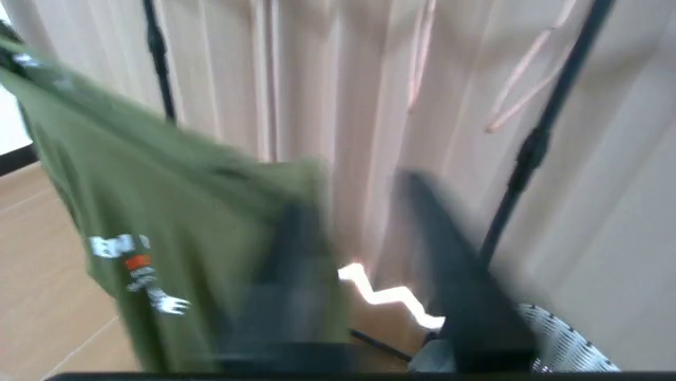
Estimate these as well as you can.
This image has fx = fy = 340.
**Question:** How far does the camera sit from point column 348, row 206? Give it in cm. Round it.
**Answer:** Its depth is about 106 cm.

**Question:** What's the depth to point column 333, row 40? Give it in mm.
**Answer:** That's 777 mm.

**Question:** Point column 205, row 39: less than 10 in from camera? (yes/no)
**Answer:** No

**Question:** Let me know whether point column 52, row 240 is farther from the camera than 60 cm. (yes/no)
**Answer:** Yes

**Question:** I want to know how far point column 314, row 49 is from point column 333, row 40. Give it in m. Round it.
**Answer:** About 0.05 m.

